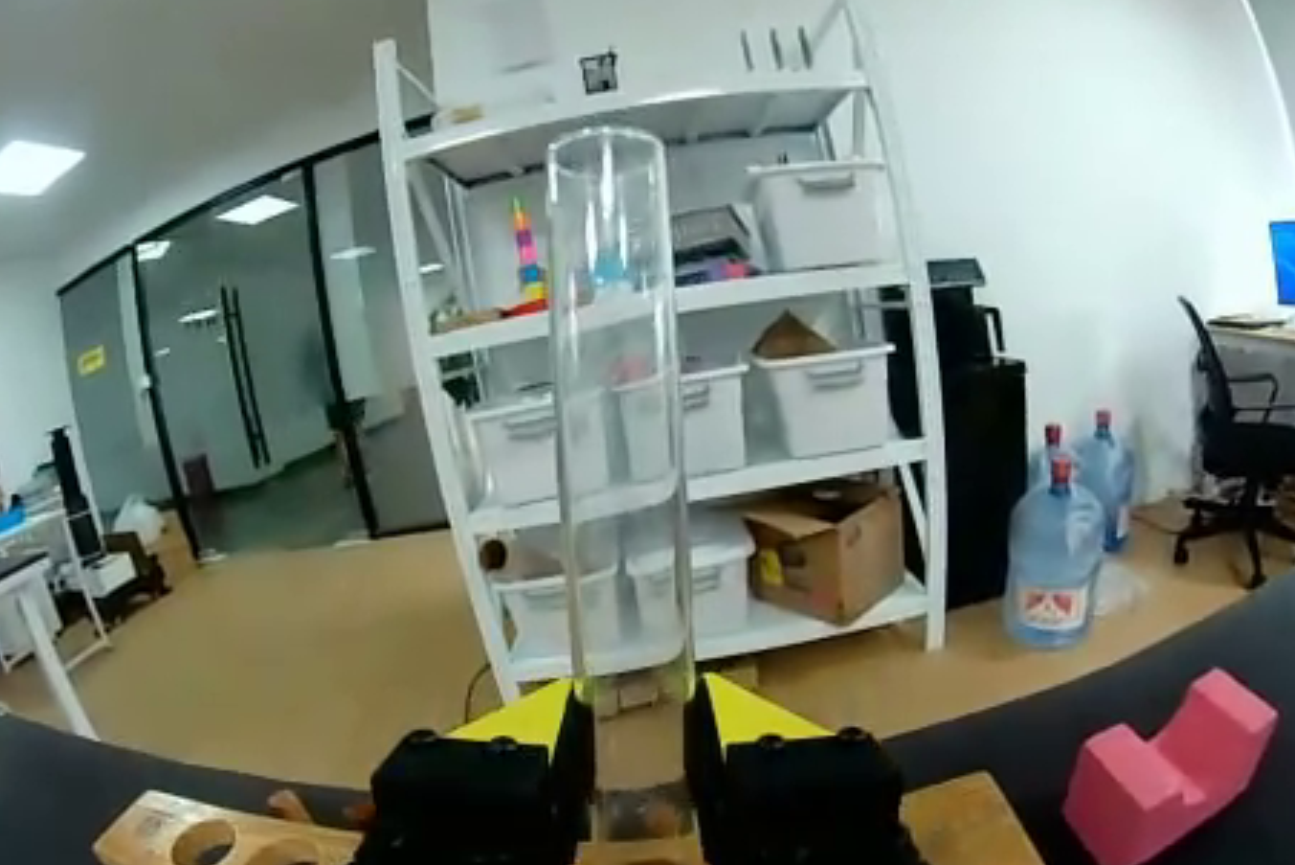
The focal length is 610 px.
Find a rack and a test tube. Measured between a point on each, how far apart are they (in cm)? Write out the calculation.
Rack: pixel (452, 179), depth ≈ 151.6 cm
Test tube: pixel (604, 173), depth ≈ 10.6 cm
Difference across the image ≈ 93.9 cm
Depth difference = 151.6 − 10.6 = 141.0 cm
Distance = √(difference across the image² + depth difference²) = √(93.9² + 141.0²) = 169.4 cm
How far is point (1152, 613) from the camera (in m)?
1.27
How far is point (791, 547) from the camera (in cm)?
143.0
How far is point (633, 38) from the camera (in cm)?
152.8
